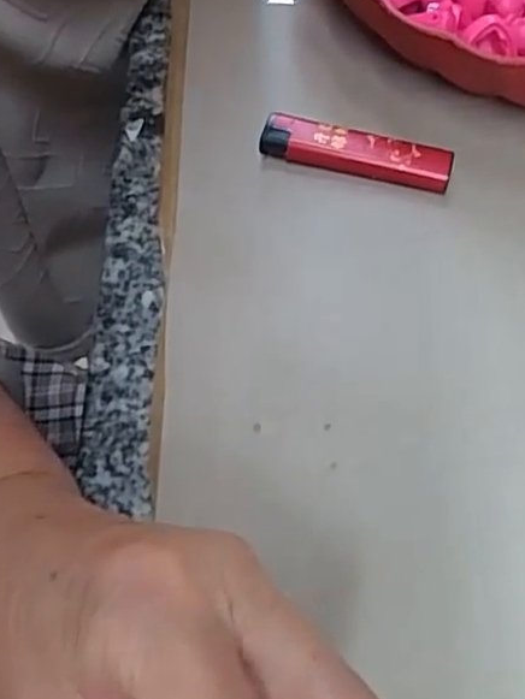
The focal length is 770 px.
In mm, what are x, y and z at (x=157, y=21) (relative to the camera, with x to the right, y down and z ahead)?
(-49, -156, 355)

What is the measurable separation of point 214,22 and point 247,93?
0.046m

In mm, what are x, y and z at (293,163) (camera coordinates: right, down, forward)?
(13, -75, 301)

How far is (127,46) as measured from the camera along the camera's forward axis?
35.4 cm

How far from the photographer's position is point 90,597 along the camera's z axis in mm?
174

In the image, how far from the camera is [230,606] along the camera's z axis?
176 mm

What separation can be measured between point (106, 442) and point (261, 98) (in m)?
0.157

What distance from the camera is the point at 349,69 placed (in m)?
0.325

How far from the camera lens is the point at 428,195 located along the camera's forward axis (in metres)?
0.293

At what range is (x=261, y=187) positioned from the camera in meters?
0.306

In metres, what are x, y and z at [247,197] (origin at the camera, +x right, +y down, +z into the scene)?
(-0.005, -0.062, 0.307)

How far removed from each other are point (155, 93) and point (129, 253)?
3.24 inches

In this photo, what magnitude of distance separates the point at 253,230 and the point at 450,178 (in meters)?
0.081

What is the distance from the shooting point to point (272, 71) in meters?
0.327

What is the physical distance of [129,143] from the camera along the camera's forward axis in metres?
0.325

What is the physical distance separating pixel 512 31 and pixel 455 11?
0.085ft

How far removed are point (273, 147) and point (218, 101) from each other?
0.045m

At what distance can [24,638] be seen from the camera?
0.599ft
